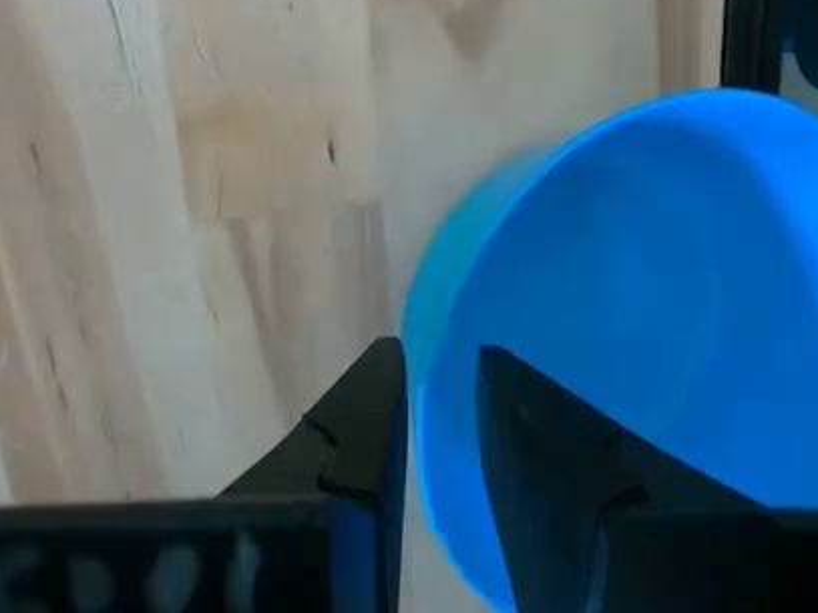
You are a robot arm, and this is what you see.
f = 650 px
Input: what is distance of the blue mini bowl @ x=686, y=292 to the camera
Output: 6.9 inches
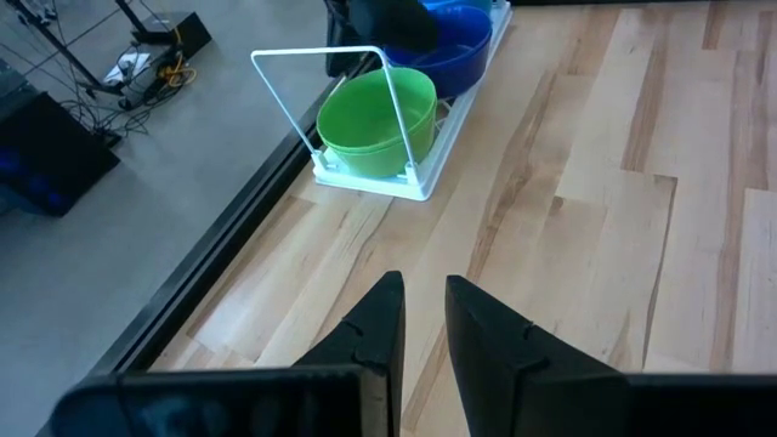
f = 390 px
Input: what is distance of the blue bowl @ x=455, y=35 to the camera
Output: 18.5 inches
